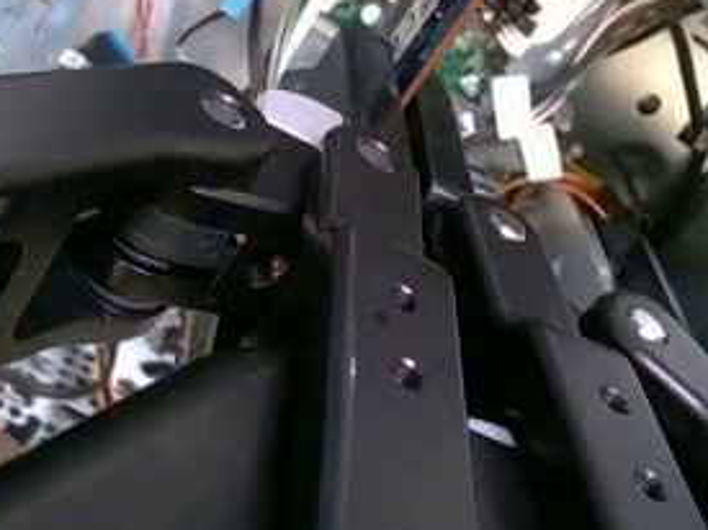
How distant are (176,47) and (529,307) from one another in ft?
1.017

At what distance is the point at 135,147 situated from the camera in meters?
0.095

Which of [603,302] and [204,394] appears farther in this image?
[603,302]

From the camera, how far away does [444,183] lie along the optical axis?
12.7cm

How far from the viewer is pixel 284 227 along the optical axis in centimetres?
10.8

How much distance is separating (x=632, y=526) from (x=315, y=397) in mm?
26

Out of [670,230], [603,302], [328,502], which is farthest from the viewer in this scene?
[670,230]

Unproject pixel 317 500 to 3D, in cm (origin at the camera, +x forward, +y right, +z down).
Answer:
(7.0, -0.2, 1.5)

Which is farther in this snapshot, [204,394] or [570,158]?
[570,158]

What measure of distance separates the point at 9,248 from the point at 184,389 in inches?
0.91

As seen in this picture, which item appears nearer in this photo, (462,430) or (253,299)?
(462,430)

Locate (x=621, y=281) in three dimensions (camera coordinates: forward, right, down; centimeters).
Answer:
(36.6, 9.5, 0.5)

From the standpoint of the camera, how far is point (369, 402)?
79mm

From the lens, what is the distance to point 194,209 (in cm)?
10.3

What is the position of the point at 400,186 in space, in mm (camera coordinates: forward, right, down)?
(118, 5, -9)

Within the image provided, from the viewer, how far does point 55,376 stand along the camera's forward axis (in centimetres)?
38.0

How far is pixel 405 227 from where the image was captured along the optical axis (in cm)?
11.0

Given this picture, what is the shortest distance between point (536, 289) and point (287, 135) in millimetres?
35

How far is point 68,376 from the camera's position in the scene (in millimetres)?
384

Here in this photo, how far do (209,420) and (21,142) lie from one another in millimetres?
29

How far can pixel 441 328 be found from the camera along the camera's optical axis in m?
0.094

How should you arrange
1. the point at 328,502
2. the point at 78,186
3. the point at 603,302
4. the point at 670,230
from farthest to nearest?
the point at 670,230
the point at 603,302
the point at 78,186
the point at 328,502
